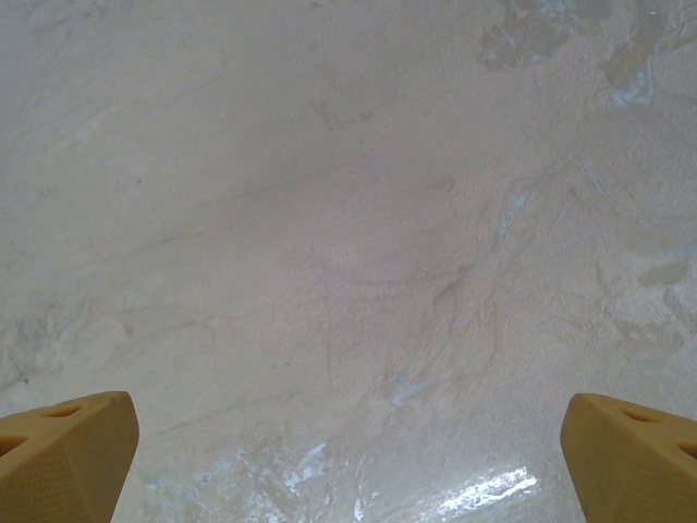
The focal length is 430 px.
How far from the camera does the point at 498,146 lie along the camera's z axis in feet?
0.626

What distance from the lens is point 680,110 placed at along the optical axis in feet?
0.581

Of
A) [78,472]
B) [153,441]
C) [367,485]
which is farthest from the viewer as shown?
[153,441]

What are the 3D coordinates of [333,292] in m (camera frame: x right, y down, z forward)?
(-0.006, 0.016, 0.203)

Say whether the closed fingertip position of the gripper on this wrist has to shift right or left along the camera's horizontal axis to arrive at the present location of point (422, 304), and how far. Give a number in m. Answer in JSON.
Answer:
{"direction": "right", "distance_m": 0.034}

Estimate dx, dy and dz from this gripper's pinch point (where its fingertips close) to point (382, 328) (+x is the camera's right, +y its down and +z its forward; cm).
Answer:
(1.6, -0.2, 10.4)

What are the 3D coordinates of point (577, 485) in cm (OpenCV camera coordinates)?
(4.8, 4.7, 8.9)

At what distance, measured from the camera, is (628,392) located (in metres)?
0.178

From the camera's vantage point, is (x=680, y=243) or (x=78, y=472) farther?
(x=680, y=243)

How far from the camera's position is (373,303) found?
0.654 ft

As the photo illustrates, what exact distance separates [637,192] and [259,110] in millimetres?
175

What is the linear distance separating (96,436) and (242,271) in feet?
0.439

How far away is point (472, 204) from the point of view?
0.630ft

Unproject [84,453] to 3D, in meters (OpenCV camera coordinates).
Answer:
(-0.048, 0.036, 0.078)

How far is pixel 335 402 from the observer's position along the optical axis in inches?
7.92

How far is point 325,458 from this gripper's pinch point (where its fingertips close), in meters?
0.124

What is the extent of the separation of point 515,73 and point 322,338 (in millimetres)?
149

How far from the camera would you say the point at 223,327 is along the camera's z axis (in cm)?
21.3

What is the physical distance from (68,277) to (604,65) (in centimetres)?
28.2

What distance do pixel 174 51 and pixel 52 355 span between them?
176 mm

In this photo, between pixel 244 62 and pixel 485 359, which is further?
pixel 244 62

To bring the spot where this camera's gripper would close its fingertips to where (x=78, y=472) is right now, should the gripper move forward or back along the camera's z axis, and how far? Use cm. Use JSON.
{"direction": "back", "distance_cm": 1.7}

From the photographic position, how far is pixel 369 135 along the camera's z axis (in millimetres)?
202

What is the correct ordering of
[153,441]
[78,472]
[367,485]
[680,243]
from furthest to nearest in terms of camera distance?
1. [153,441]
2. [367,485]
3. [680,243]
4. [78,472]

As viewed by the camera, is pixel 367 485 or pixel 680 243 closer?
pixel 680 243

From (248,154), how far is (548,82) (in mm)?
142

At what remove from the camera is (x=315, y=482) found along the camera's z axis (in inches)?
7.95
